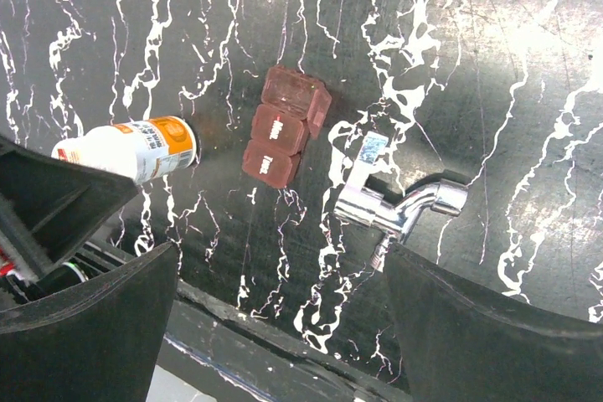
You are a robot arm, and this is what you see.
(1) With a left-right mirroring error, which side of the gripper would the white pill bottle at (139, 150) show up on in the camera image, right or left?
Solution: right
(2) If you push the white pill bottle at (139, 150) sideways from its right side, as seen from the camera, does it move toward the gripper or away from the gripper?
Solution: away from the gripper
